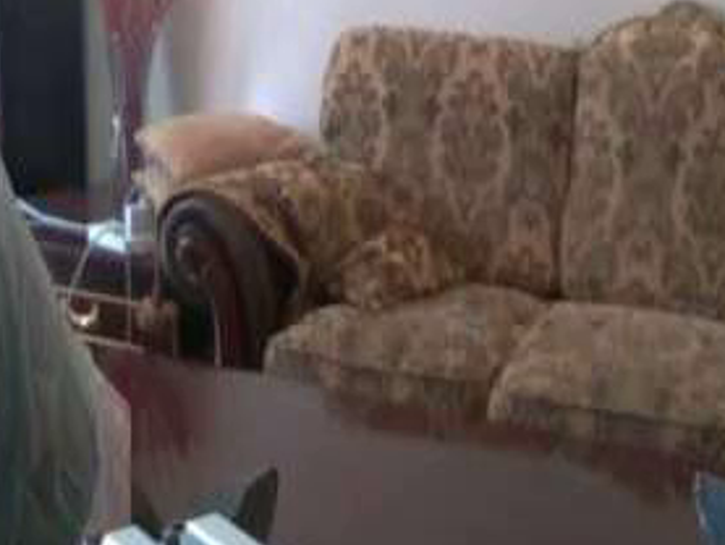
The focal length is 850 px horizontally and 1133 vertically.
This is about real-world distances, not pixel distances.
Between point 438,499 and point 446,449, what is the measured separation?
151 mm

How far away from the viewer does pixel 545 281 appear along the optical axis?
228.5cm

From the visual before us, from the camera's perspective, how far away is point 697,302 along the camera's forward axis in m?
2.111

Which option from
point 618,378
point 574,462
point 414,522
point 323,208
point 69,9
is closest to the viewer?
point 414,522

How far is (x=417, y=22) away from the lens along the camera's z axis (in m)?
2.727

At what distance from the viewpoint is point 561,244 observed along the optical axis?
2280mm

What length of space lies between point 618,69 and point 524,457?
119.7 cm

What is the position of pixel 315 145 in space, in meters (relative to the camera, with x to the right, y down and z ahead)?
(-0.149, -0.318, 2.841)

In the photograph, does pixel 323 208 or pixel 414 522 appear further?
pixel 323 208

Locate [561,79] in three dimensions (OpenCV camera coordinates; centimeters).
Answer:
(55.1, -39.8, 229.7)

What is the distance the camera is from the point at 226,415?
4.671 ft

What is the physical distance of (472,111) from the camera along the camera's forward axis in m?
2.362

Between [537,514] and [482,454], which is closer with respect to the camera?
[537,514]

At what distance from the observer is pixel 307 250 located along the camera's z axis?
210.3cm

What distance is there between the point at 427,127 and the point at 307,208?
471 mm

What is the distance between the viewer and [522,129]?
90.98 inches

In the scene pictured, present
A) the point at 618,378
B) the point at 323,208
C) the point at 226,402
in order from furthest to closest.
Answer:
the point at 323,208, the point at 618,378, the point at 226,402

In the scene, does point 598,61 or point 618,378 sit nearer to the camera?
point 618,378

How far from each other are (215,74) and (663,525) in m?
2.308

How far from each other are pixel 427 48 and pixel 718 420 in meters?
1.206

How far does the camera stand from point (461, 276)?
7.693 feet

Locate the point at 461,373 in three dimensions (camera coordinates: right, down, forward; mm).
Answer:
(214, 158, 1798)

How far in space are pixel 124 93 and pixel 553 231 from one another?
5.115ft
